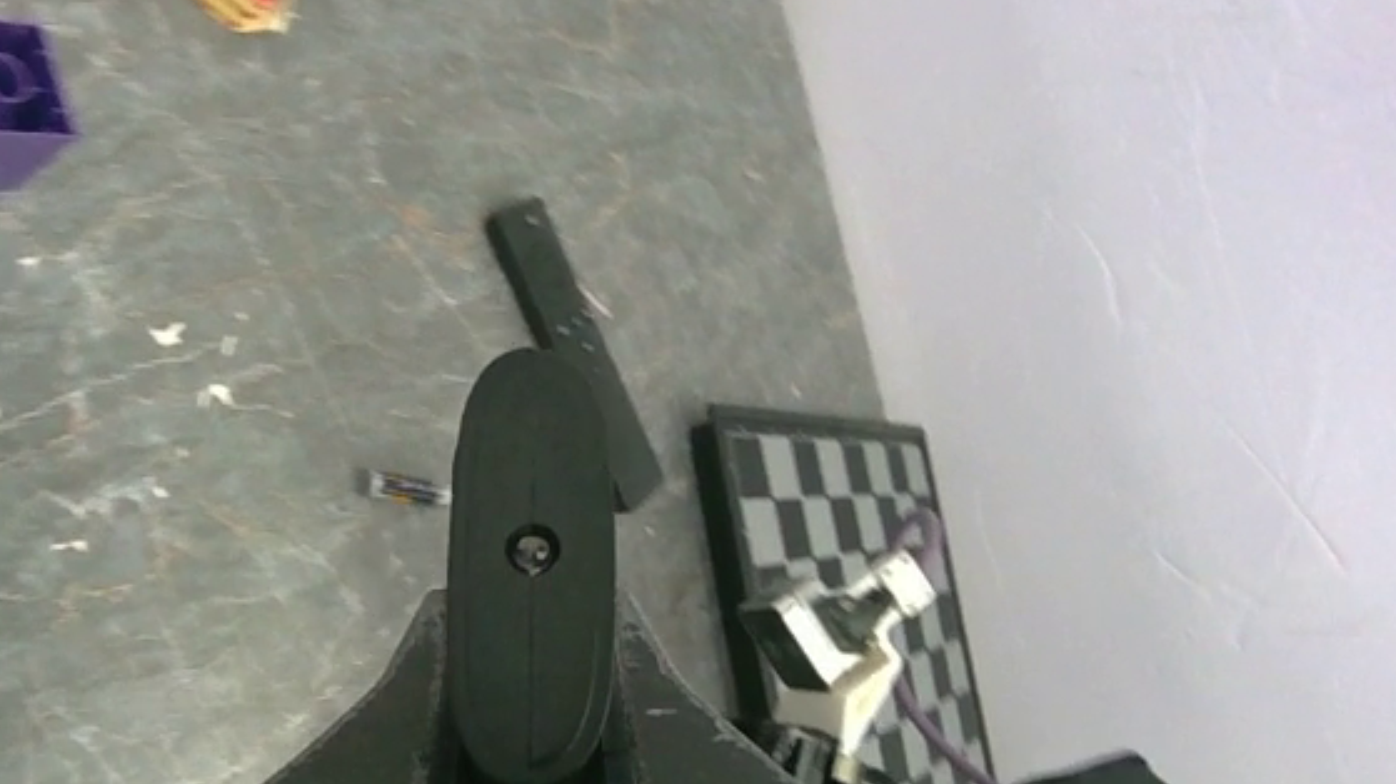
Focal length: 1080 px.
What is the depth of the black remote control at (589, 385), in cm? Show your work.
Physical size ≈ 15.0 cm
Edge pixels: (508, 204), (641, 501)
Apparent size = √((641 − 508)² + (501 − 204)²) = 325 px
Depth = focal length × physical size / apparent size = 1080 × 15.0 / 325 = 49.8 cm
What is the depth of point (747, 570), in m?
0.56
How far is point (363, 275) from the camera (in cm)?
41.6
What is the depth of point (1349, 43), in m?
0.66
